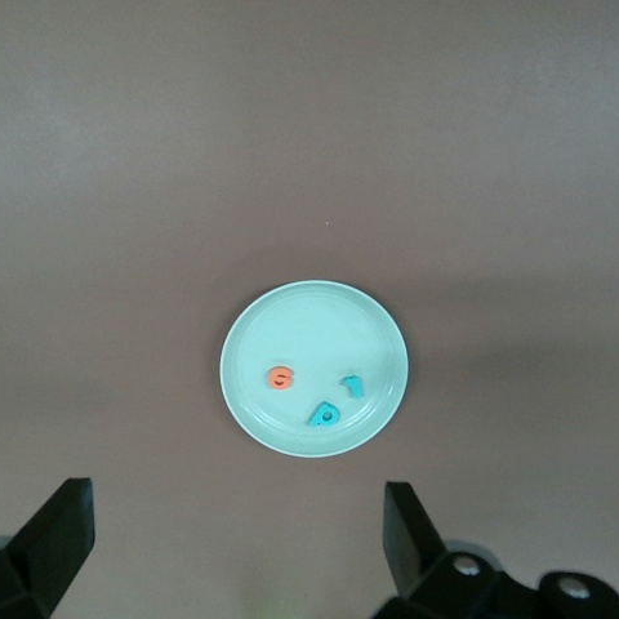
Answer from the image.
sideways alignment to the blue plate at [323, 332] - Right by 2.5 inches.
